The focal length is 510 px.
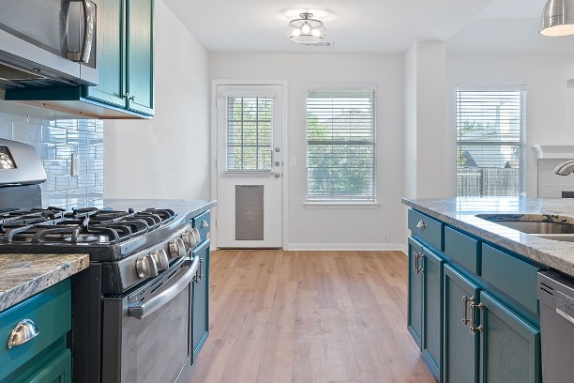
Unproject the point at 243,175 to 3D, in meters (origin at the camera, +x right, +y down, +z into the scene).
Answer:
(-0.53, -0.21, 6.33)

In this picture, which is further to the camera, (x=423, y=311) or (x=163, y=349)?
(x=423, y=311)

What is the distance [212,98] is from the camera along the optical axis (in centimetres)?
621

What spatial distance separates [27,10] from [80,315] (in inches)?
35.3

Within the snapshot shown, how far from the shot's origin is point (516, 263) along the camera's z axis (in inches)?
54.7

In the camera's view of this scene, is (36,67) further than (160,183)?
No

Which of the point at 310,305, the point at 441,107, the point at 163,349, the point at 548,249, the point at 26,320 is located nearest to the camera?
the point at 26,320

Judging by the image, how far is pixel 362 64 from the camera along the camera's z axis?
6245mm

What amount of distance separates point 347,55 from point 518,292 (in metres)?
5.24

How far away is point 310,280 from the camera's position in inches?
186

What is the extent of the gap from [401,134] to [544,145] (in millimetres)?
1743

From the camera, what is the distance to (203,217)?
2.67 m

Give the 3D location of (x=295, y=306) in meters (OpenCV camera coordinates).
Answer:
(0.07, 0.86, 3.85)

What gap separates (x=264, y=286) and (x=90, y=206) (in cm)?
217

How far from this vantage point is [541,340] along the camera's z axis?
1.23 metres

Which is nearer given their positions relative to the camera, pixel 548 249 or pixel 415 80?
pixel 548 249

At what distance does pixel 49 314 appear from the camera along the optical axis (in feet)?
3.63

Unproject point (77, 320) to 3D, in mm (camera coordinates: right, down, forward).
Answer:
(-487, 300, 1219)

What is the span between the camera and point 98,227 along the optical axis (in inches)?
55.8

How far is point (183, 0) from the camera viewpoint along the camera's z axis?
4139mm

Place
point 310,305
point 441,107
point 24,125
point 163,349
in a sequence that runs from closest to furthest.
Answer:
1. point 163,349
2. point 24,125
3. point 310,305
4. point 441,107

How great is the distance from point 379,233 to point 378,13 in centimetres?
284

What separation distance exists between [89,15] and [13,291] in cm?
117
